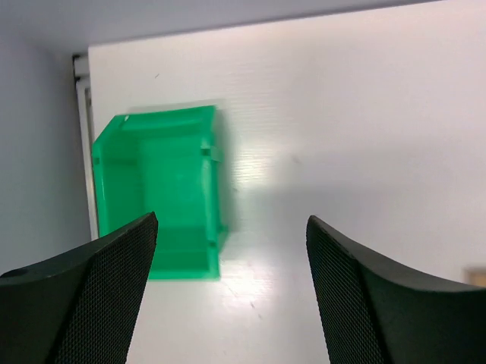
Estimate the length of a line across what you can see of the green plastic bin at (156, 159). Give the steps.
Actual size ≈ 18.3 cm
Edges: (154, 113), (165, 278)
Size in the image = √((165 − 154)² + (278 − 113)²) = 165 px
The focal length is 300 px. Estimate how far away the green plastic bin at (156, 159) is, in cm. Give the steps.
Depth = focal length × actual size / size in the image = 300 × 18.3 / 165 = 33.3 cm
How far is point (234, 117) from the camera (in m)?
0.358
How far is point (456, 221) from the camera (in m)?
0.331
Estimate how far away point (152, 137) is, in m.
0.364
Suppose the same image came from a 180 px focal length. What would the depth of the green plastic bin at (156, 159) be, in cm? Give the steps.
Depth = focal length × actual size / size in the image = 180 × 18.3 / 165 = 20.0 cm
